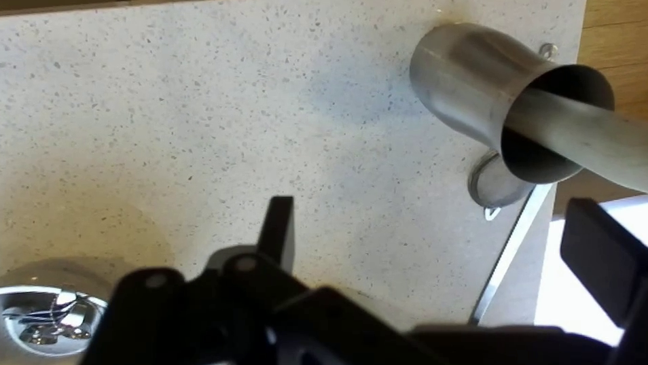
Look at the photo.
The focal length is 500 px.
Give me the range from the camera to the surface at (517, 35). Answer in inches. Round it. 18 inches
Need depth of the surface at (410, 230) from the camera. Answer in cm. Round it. 52 centimeters
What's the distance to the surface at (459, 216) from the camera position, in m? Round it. 0.53 meters
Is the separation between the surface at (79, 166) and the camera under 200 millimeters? nope
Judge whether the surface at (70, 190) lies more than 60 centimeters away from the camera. nope
